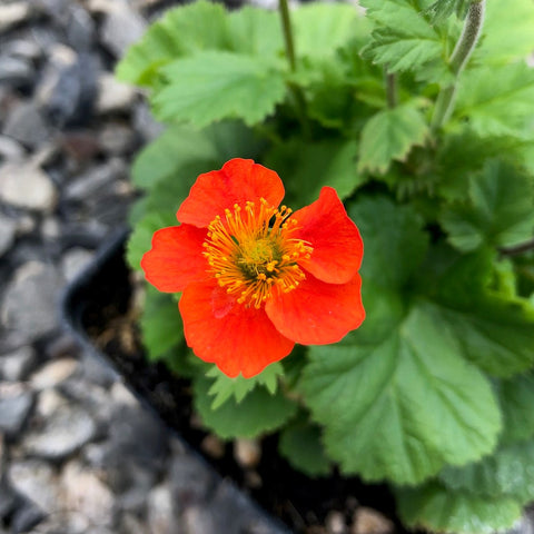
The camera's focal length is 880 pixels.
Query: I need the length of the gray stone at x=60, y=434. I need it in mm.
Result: 19
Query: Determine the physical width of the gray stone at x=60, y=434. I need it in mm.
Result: 11
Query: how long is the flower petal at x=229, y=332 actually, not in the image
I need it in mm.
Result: 17
